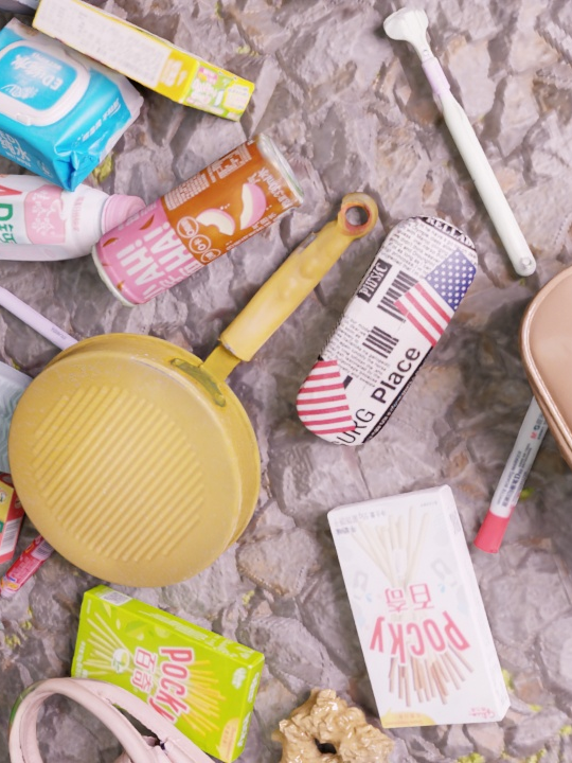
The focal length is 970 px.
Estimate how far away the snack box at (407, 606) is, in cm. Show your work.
Edges: (388, 496), (450, 724)
Physical size across the view ~ 16.2 cm
Size in pixels = sqrt((450 - 388)**2 + (724 - 496)**2) = 236 px
Depth = focal length * physical size / size in pixels = 970 * 16.2 / 236 = 66.6 cm
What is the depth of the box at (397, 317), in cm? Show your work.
Edges: (450, 223), (325, 440)
Physical size across the view ~ 16.2 cm
Size in pixels = sqrt((450 - 325)**2 + (440 - 223)**2) = 250 px
Depth = focal length * physical size / size in pixels = 970 * 16.2 / 250 = 62.9 cm
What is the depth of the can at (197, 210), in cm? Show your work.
Edges: (103, 281), (287, 163)
Physical size across the view ~ 15.4 cm
Size in pixels = sqrt((287 - 103)**2 + (281 - 163)**2) = 219 px
Depth = focal length * physical size / size in pixels = 970 * 15.4 / 219 = 68.2 cm
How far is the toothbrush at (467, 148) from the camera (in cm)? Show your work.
Edges: (399, 10), (530, 274)
Physical size across the view ~ 18.8 cm
Size in pixels = sqrt((530 - 399)**2 + (274 - 10)**2) = 295 px
Depth = focal length * physical size / size in pixels = 970 * 18.8 / 295 = 61.8 cm
